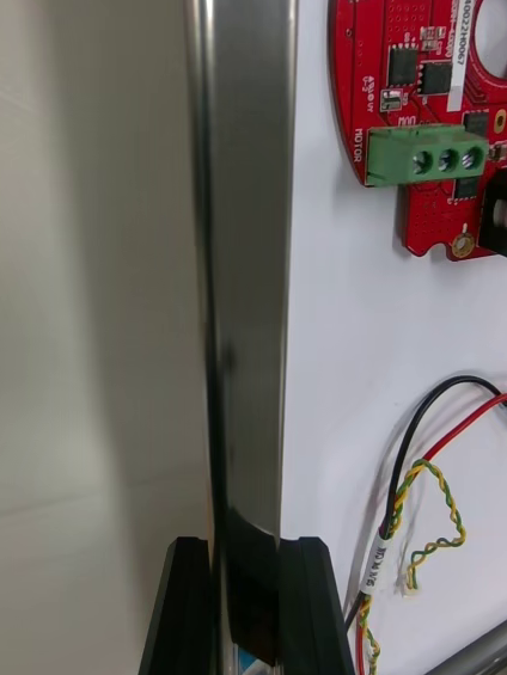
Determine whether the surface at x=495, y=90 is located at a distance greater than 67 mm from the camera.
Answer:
Yes.
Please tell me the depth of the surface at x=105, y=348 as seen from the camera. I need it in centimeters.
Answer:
Roughly 10.3 cm from the viewpoint.
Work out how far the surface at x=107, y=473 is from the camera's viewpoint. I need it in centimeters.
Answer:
I'd say 11.8 cm.
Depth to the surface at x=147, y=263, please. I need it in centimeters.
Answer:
Estimated at 9.9 cm.
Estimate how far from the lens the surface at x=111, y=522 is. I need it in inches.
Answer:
Somewhere near 4.9 in.
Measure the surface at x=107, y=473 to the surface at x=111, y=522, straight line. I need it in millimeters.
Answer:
About 17 mm.
